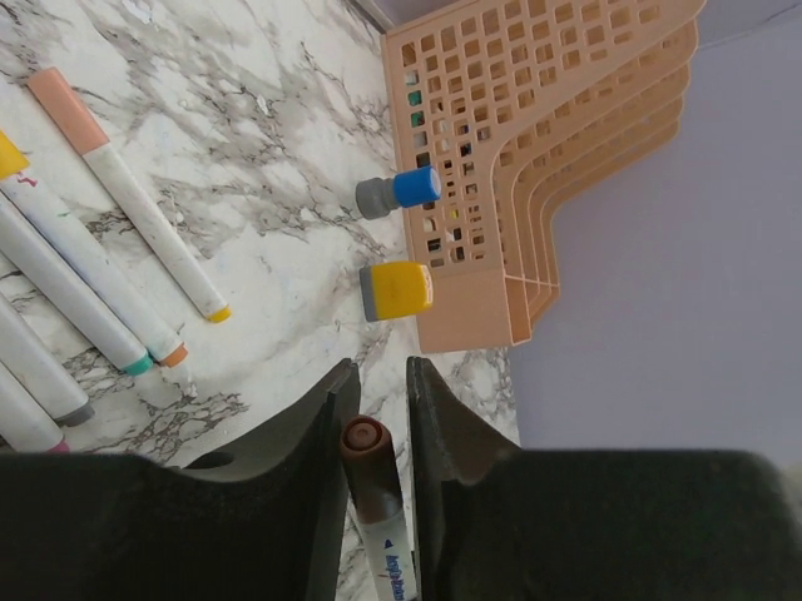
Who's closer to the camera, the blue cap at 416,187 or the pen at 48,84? the pen
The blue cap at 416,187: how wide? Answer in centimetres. 2.6 centimetres
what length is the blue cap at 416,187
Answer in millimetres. 37 millimetres
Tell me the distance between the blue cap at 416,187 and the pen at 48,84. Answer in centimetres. 24.2 centimetres
